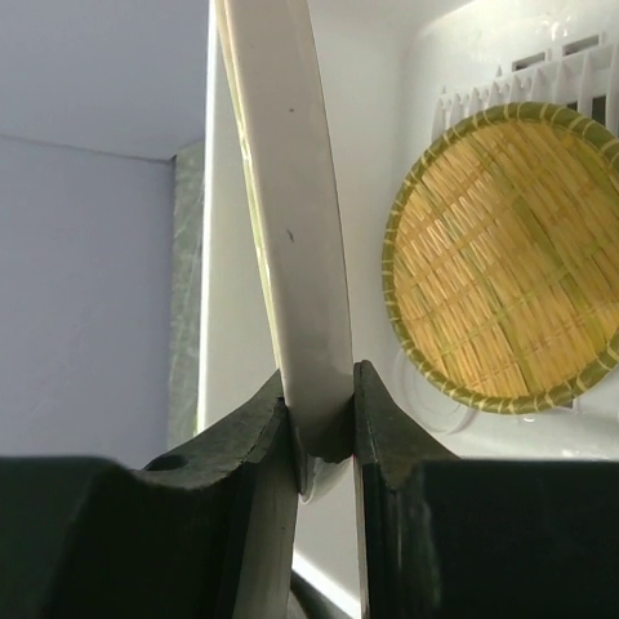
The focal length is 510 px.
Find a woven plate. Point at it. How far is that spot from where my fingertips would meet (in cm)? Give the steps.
Where the fingertips would meet: at (328, 369), depth ≈ 14.9 cm
Woven plate: at (521, 250), depth ≈ 28.9 cm
Ahead = object depth - fingertip depth = 28.9 - 14.9 = 14.0 cm
Right of the fingertips ≈ 10.5 cm
Down from the fingertips ≈ -5.0 cm
Straight-line distance = √(ahead² + right² + down²) = √(14.0² + 10.5² + (-5.0)²) = 18.2 cm
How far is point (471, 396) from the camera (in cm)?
30.9
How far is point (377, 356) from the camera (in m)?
0.384
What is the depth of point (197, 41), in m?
0.434
